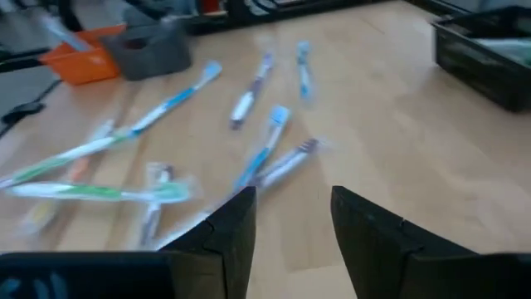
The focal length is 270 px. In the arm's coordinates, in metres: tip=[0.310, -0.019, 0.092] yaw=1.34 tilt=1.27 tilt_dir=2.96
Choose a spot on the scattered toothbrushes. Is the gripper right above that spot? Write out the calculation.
Scattered toothbrushes: at (283, 165)
Where the gripper would land: (308, 298)
Error right in the picture ≈ -0.009 m
Error up in the picture ≈ 0.108 m
Picture right, in the arm's axes = (cos(yaw), sin(yaw)) = (cos(1.34), sin(1.34)) = (0.229, 0.973)
Picture up, in the arm's axes = (-sin(yaw), cos(yaw)) = (-0.973, 0.229)
Move = error right × picture right + error up × picture up = -0.009 × (0.229, 0.973) + 0.108 × (-0.973, 0.229) = (-0.107, 0.016) m
Target = tip + move = (0.310, -0.019) + (-0.107, 0.016) = (0.203, -0.003) m
Distance to move = √((-0.107)² + 0.016²) = 0.108 m
Lined up (within 0.02 m)? 0.108 ≥ 0.02, so no
